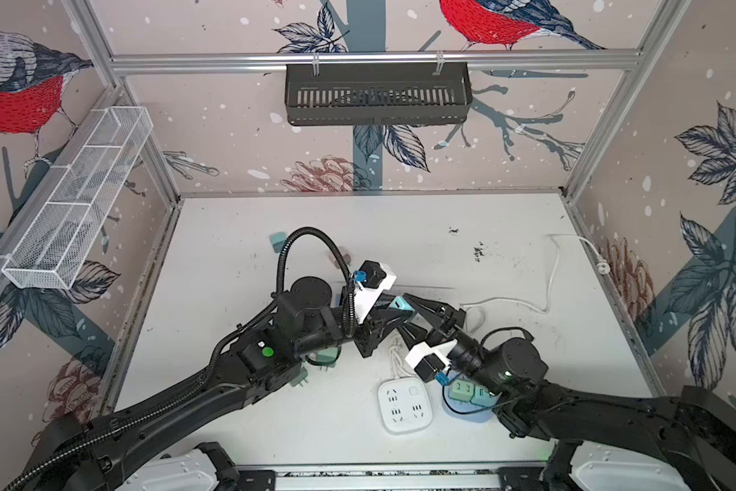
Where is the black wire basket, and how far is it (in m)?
(318, 94), 0.955 m
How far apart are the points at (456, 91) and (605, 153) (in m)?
0.484
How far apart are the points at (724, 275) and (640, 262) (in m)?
0.235
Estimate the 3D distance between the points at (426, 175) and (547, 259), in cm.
40.4
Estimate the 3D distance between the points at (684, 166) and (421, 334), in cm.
61.2
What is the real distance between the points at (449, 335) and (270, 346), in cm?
27.4
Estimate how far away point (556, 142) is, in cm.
115.1
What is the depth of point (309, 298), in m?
0.556
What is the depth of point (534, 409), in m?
0.602
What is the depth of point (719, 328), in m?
0.753
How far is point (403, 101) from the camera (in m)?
1.074
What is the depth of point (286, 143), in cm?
115.3
